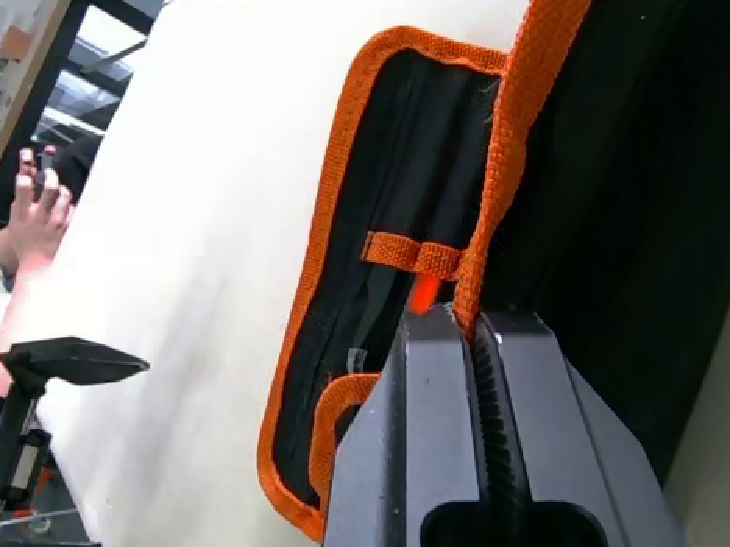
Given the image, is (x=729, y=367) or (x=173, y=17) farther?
(x=173, y=17)

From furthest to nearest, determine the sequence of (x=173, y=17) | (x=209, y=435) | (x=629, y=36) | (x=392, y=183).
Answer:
(x=173, y=17) → (x=209, y=435) → (x=392, y=183) → (x=629, y=36)

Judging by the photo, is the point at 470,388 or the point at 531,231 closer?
the point at 470,388

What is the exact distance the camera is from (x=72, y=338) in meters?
0.29

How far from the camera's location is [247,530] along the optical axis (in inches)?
8.75

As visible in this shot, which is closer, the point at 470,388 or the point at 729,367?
the point at 470,388

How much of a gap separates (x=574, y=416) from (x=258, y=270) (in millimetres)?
234

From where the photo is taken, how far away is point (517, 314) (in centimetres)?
8.8

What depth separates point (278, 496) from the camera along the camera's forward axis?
0.639 ft

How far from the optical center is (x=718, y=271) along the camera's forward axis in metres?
0.12

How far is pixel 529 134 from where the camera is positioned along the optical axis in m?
0.10

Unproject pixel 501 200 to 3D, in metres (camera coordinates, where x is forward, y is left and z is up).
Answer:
(0.099, -0.023, 0.012)

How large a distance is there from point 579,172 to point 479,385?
0.155 feet

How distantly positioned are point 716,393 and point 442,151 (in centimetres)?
9.4

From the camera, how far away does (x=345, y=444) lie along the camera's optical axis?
0.07 metres

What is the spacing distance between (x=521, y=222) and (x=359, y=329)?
0.08 m

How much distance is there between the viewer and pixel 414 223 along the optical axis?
167 millimetres

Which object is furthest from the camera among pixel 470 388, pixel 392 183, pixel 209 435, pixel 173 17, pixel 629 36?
pixel 173 17

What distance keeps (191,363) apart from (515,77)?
24.5 centimetres

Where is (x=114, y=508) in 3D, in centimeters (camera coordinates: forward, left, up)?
(31.2, 12.6, -11.9)

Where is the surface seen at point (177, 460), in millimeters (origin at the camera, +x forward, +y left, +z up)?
(280, 85, -85)

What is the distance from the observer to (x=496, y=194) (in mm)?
98

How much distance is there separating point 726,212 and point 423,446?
90mm
